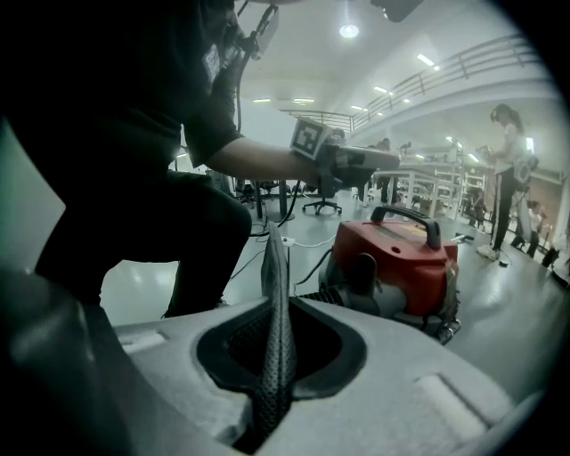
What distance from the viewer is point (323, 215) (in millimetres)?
1876

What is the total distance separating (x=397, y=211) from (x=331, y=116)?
6.556 metres

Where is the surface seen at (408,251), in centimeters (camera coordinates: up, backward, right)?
(-3.4, -13.9, 16.2)

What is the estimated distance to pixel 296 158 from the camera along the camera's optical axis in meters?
0.246

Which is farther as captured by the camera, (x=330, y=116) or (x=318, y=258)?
(x=330, y=116)

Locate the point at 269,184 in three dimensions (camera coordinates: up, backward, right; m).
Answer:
(1.066, -3.338, -0.435)

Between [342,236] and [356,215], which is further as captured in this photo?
[356,215]

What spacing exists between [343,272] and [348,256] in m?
0.030

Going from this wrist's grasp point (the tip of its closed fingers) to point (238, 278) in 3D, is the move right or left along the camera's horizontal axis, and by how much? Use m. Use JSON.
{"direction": "left", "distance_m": 0.271}

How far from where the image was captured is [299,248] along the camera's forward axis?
3.252 feet

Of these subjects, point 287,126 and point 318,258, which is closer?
point 318,258

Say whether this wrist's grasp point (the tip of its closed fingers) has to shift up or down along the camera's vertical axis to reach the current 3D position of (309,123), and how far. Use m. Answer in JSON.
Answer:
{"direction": "up", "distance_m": 0.224}

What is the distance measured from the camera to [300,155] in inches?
9.27

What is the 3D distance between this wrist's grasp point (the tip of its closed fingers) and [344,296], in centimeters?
8.3

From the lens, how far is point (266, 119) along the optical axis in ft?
10.188

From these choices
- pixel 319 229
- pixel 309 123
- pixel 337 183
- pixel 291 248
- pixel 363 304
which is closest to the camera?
pixel 363 304

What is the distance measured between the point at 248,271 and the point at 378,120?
17.367ft

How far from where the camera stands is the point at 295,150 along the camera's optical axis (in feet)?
0.779

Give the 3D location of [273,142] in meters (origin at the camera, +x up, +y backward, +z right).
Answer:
(2.294, -3.281, -0.339)

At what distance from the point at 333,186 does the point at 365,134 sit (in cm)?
564.3

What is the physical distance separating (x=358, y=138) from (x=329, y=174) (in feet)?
19.664

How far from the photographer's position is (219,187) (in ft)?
10.910

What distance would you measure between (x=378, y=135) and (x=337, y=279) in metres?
5.265

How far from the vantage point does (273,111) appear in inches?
122.24

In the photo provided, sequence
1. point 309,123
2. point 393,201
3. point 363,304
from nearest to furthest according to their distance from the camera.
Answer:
point 363,304 → point 309,123 → point 393,201

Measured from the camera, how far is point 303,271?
758mm

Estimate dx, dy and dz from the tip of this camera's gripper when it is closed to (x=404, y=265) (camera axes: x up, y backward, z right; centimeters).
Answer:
(0.5, -2.1, 15.1)
